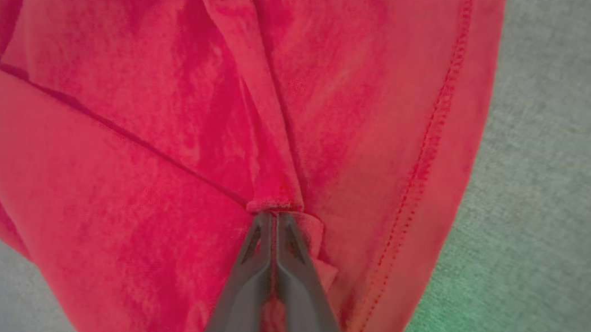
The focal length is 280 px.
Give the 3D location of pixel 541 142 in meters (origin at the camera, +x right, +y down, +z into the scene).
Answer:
(0.077, -0.007, 0.092)

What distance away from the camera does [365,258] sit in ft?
0.307

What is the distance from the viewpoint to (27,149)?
0.107m

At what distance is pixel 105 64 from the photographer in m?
0.106

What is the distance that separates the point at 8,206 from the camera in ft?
0.351

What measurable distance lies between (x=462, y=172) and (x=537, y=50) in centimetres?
4.8

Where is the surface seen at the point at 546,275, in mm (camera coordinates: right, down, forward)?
(76, 33, 88)

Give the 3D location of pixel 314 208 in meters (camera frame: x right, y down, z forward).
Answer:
(0.006, 0.014, 0.095)

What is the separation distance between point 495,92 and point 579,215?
0.149ft

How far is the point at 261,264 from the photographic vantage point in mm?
73

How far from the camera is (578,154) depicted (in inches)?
3.58

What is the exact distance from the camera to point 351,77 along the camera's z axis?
9.6 centimetres

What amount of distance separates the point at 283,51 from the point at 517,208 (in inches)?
3.55

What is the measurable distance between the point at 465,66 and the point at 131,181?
0.123 m

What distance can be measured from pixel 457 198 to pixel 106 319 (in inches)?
5.18

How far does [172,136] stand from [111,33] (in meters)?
0.050

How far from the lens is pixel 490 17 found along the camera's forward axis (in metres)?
0.097

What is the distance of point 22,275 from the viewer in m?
0.120
